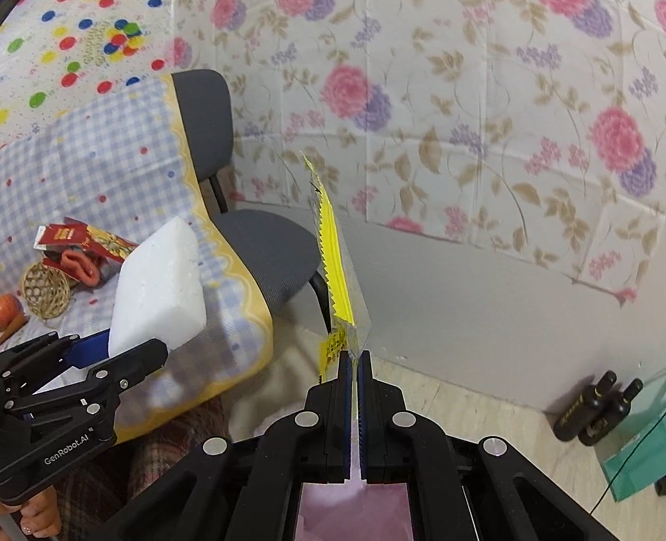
Depth of the spot at pixel <171, 418> from the viewer?
Answer: 29 cm
Where along the depth axis is the pink bag at <354, 530>, counting from the camera?
Answer: 34 cm
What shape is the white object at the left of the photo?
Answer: A rounded rectangular block
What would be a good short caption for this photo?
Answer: Robot grippers at work in a floral-walled room
Next, the distance between the spot at pixel <516, 185> and the grey chair at <264, 244>.
Answer: 43 cm
need distance the pink bag at <354, 530> to the spot at pixel <171, 418>
Answer: 34 cm
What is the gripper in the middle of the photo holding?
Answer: A clear and yellow plastic packet or wrapper
